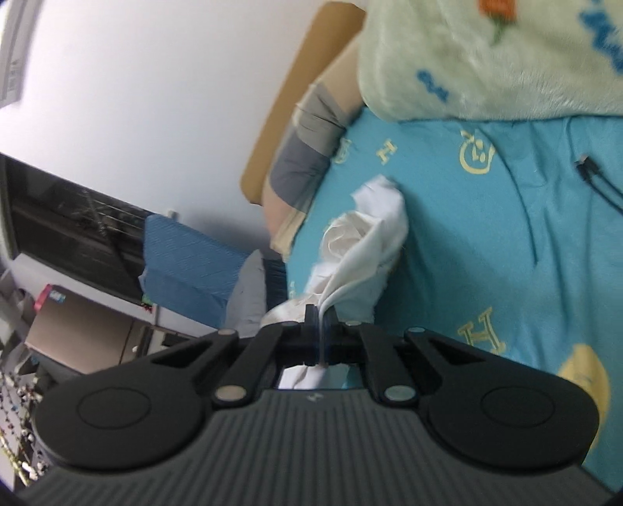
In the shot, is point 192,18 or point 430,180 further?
point 192,18

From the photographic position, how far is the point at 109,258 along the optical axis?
60.00 inches

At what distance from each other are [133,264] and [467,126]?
1854mm

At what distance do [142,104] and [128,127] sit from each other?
0.130m

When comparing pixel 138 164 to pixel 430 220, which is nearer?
pixel 430 220

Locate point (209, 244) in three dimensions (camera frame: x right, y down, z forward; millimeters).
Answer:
(-444, 13, 1142)

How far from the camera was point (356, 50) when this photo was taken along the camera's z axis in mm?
607

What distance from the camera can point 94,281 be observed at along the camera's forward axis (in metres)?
1.639

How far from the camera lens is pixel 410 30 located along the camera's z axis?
0.834 feet

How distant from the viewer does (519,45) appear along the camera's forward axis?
160mm

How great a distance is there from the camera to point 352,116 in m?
0.660

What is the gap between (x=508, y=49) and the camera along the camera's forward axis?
6.83 inches

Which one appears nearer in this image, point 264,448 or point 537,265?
point 264,448

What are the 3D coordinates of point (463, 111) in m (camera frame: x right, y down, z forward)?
(0.183, -0.161, 0.301)

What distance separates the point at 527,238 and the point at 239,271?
1.152 m

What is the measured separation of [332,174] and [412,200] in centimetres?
34.3

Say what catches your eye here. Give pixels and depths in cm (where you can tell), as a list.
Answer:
- black cable (589, 167)
- pale green blanket (487, 55): 20.1 cm
- sheet (487, 253): 24.2 cm

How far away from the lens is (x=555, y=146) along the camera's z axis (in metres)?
0.203
